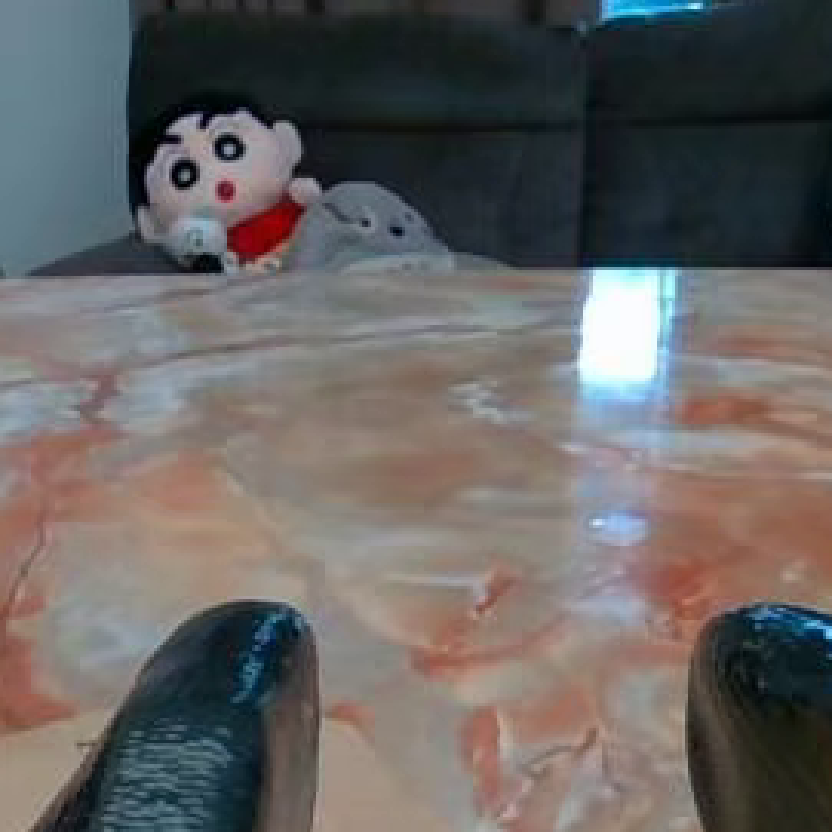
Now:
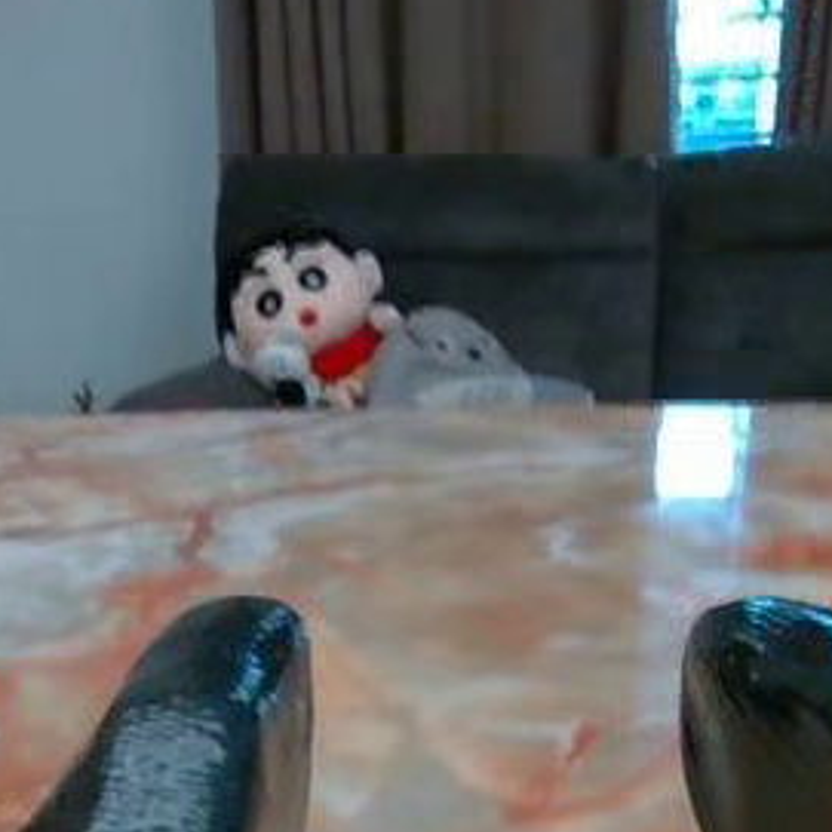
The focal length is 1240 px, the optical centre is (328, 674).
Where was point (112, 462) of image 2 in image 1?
[12, 324]
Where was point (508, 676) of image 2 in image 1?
[421, 530]
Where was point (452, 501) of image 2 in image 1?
[368, 361]
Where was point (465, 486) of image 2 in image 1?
[381, 346]
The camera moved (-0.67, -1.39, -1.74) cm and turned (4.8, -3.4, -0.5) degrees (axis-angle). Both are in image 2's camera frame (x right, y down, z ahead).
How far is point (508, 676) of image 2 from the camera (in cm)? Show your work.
In image 1: (421, 530)
Lens distortion: small
With the camera's turn undone = (421, 530) rotated by (-4.8, 3.4, 0.5) degrees = (495, 635)
Disparity in y = 635 - 676 = -41 px
Pixels from centre = 635 - 674 = -39 px
Depth = (focal length * move down - pixels from centre * move ahead) / disparity = (1240 * (-1.39) - (-39) * (-1.74)) / (-41) = (-1723.6 - 67.86) / (-41) = -1791.46 / (-41) = 43.7 cm
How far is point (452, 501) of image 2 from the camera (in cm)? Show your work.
In image 1: (368, 361)
Lens distortion: small
With the camera's turn undone = (368, 361) rotated by (-4.8, 3.4, 0.5) degrees = (443, 469)
Disparity in y = 469 - 501 = -32 px
Pixels from centre = 469 - 674 = -205 px
Depth = (focal length * move down - pixels from centre * move ahead) / disparity = (1240 * (-1.39) - (-205) * (-1.74)) / (-32) = (-1723.6 - 356.7) / (-32) = -2080.3 / (-32) = 65.0 cm
